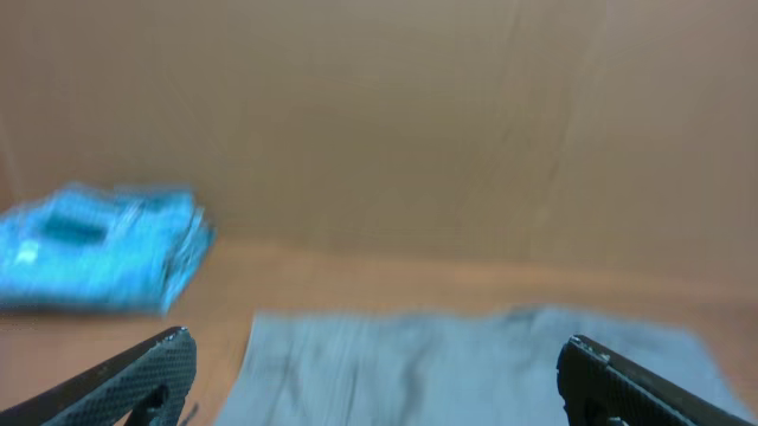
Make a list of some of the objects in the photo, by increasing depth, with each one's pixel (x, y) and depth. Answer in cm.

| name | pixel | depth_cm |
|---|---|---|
| light blue cloth | [322, 369] | 35.6 |
| folded blue cloth | [79, 247] | 44.6 |

